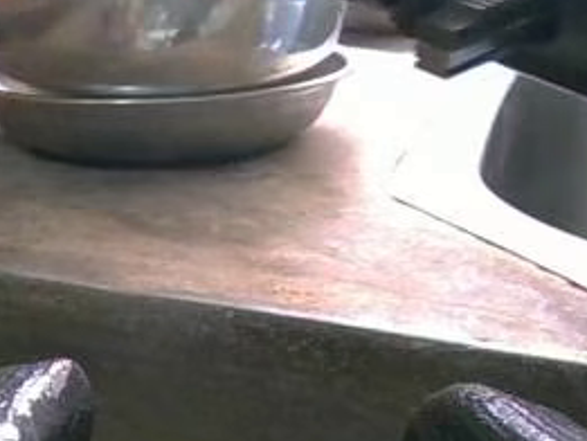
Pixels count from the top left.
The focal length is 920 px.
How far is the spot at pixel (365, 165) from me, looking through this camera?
Its depth is about 35.6 centimetres.

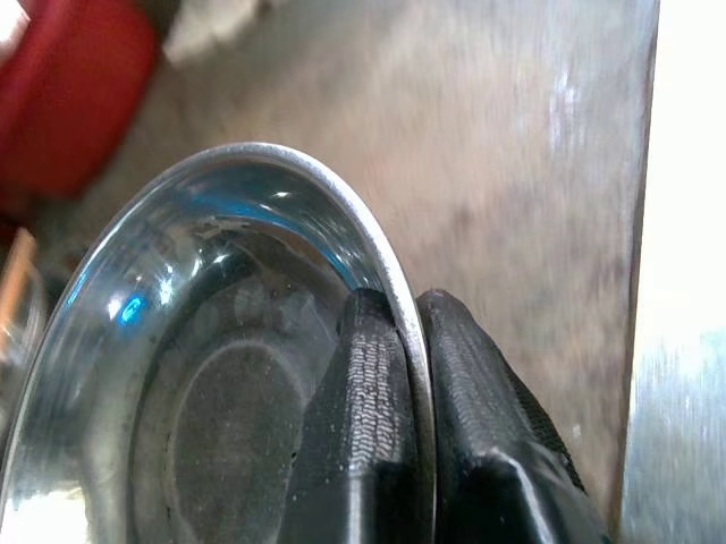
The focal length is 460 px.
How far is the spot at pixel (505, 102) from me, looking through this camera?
Its depth is about 14.8 centimetres.

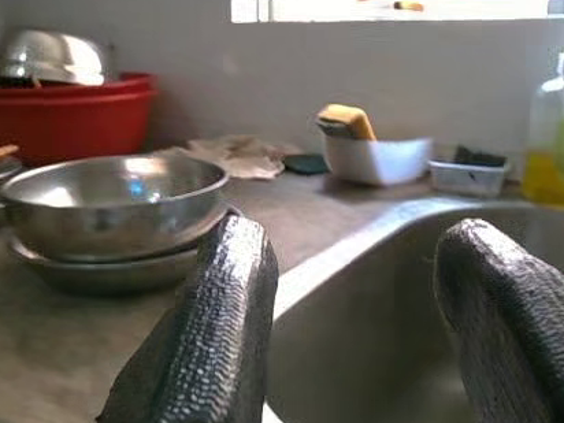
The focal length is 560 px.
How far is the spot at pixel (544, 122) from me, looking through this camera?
Its depth is about 55.2 centimetres.

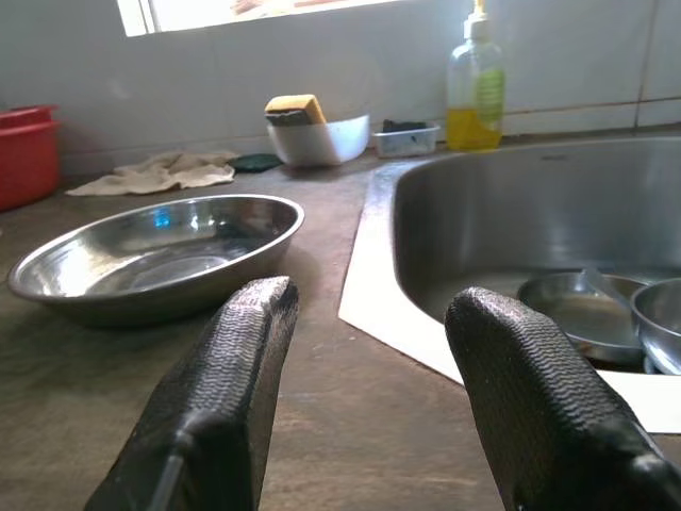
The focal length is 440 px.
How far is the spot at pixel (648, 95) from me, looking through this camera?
Its depth is about 56.7 centimetres.

